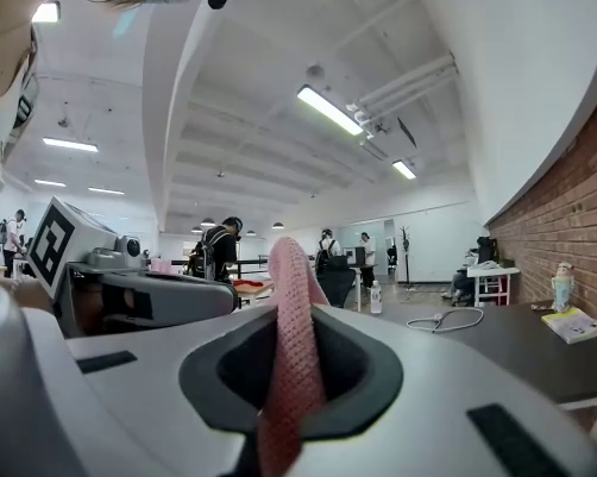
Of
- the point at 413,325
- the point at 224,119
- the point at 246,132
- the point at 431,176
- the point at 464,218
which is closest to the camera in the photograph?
the point at 413,325

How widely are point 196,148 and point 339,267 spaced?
392.2 centimetres

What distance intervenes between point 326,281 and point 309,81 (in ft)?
8.627

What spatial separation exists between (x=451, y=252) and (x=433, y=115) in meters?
3.685

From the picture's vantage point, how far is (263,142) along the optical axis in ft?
11.786

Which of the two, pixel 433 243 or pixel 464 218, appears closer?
pixel 464 218

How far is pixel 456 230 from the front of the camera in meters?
3.979

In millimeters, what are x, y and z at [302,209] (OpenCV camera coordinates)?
(154, -1042, 6466)

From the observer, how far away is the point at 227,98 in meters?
2.113

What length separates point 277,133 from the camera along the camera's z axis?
10.034 ft

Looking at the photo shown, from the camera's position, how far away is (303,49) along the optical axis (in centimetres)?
138.1

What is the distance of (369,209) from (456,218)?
270.2cm

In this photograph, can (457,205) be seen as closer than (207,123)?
No

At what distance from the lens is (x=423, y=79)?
3.966 feet

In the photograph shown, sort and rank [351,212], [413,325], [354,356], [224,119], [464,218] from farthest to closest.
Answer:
[351,212]
[464,218]
[224,119]
[413,325]
[354,356]

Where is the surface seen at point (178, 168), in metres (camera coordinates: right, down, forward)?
(-3.228, -1.803, 4.022)

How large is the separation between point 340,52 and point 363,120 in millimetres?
914

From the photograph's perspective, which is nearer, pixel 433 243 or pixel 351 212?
pixel 433 243

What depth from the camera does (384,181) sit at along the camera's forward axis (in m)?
5.468

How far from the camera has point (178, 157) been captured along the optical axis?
142.94 inches

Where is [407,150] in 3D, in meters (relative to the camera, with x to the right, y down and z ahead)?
(2.191, -1.702, 2.964)

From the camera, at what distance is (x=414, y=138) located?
9.342ft

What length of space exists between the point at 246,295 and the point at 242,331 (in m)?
1.892
